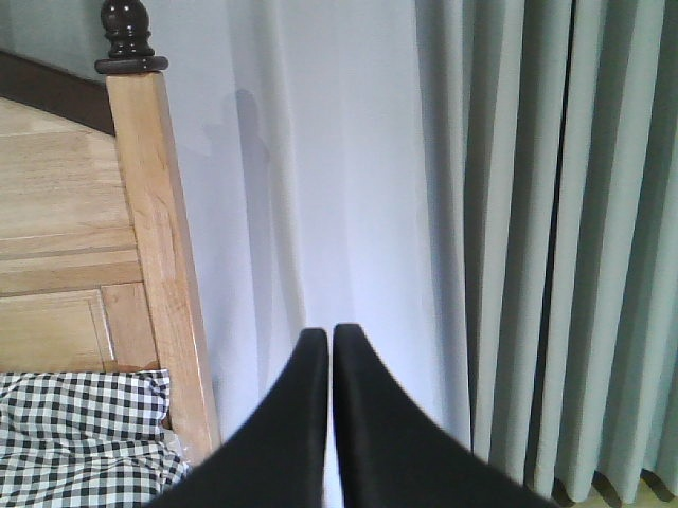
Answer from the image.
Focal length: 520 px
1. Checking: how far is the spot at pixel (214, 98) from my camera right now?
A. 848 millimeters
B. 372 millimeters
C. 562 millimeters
A
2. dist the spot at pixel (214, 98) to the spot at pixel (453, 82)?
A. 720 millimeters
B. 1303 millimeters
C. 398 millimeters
C
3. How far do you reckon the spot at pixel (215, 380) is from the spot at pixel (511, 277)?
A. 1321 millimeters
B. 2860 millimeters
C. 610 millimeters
C
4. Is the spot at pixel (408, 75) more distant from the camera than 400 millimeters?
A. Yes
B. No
A
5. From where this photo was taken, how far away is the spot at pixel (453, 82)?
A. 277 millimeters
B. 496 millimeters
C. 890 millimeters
C
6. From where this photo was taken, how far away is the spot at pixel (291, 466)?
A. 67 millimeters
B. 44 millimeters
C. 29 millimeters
A
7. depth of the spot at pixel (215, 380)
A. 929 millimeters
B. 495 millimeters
A
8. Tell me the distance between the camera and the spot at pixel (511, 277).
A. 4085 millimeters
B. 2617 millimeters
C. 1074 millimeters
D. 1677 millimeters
C
